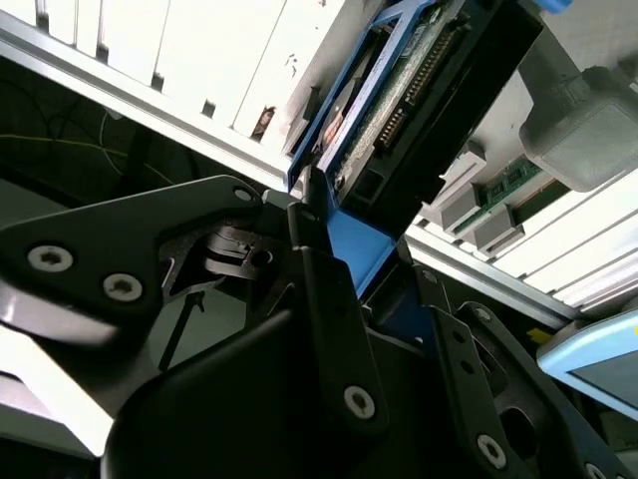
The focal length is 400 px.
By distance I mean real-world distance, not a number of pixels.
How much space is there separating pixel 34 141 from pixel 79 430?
5.519 feet

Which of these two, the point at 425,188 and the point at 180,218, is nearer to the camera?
the point at 180,218

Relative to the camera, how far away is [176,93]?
28.7 cm

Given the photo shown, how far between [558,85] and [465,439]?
0.098 metres

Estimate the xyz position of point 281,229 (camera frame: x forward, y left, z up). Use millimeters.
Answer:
(115, 10, 2)

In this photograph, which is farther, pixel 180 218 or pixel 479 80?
pixel 479 80

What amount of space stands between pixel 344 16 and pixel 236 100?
0.317 ft

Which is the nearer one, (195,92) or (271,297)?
(271,297)

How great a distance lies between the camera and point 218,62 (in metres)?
0.267

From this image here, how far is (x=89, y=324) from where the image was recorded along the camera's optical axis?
6.2 cm

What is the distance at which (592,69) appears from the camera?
0.105 m

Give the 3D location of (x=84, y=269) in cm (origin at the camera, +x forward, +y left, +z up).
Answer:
(6.6, 4.0, -0.6)

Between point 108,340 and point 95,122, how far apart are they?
57.52 inches

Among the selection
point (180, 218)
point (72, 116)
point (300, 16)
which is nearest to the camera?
point (180, 218)

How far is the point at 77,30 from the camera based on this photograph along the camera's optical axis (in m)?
0.263

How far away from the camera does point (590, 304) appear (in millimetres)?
389

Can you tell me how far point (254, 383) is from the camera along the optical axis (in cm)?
6.7

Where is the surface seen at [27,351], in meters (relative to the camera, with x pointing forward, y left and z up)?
(0.064, 0.048, -0.019)

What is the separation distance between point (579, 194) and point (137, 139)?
1322mm

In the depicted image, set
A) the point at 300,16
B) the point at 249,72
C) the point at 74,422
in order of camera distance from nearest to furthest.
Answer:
1. the point at 74,422
2. the point at 300,16
3. the point at 249,72

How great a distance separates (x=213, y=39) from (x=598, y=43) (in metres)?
0.228

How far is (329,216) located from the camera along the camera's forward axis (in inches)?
5.02

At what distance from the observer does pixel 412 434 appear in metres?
0.071
